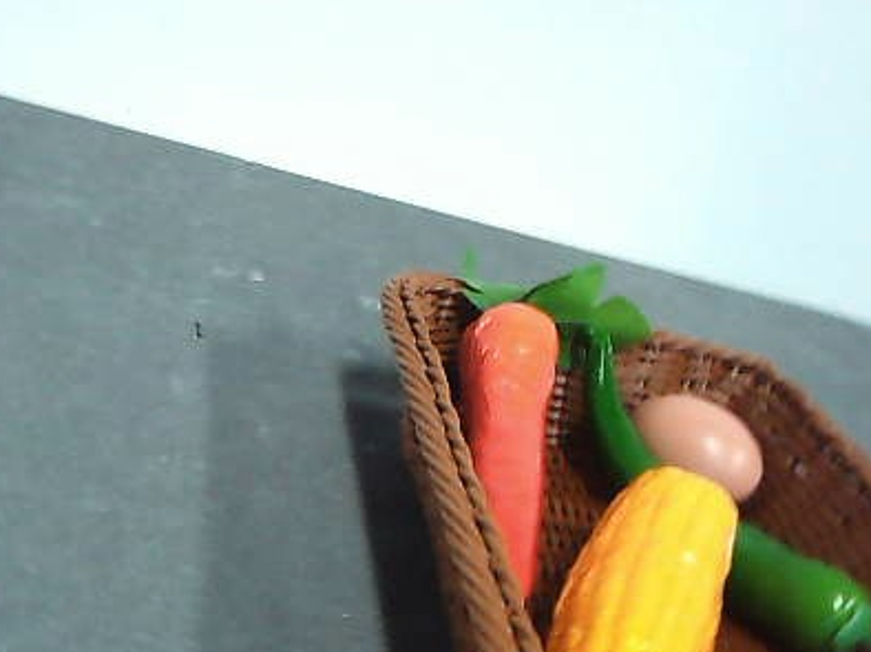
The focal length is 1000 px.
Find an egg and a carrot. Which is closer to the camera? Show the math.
Egg: pixel (699, 445), depth ≈ 41.6 cm
Carrot: pixel (511, 418), depth ≈ 37.0 cm
Depths: 37.0 < 41.6
Closer to the camera: carrot
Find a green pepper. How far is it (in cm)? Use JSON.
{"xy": [788, 589], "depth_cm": 34.9}
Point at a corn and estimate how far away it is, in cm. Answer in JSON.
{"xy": [646, 615], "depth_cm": 28.4}
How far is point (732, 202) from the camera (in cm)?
76.6
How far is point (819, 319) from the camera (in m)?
0.791
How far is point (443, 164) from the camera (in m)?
0.736
